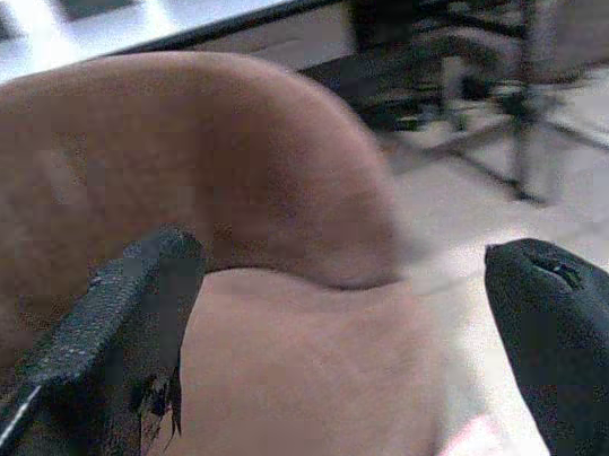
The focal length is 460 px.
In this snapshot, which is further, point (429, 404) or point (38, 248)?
point (38, 248)

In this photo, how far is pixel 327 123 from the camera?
2.085 ft

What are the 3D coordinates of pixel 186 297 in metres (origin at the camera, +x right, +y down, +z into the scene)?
(-0.023, 0.014, 0.092)

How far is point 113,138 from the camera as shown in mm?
718

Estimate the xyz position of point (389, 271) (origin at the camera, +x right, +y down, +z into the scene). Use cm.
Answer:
(12.3, 6.3, 67.4)

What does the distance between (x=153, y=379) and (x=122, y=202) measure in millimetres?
711

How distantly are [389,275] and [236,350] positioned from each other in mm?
242

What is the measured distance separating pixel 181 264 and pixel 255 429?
1.621 ft

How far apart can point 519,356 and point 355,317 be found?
57.9 centimetres

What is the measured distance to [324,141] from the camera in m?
0.624

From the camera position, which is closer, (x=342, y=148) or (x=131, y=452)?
(x=131, y=452)

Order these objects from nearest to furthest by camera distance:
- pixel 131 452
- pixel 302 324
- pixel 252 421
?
pixel 131 452, pixel 252 421, pixel 302 324

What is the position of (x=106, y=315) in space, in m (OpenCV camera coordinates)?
(-0.028, 0.012, 0.066)

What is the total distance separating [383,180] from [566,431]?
57.3 cm

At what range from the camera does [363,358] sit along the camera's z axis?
596 mm

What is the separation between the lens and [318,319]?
0.663 metres

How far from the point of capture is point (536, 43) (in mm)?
1073

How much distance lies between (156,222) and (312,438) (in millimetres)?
422

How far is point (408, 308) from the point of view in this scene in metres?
0.667

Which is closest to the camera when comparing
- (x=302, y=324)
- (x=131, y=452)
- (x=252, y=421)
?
(x=131, y=452)

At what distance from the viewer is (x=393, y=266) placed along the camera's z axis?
0.676m

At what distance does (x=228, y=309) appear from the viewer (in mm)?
716

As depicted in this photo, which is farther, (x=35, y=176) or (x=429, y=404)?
(x=35, y=176)
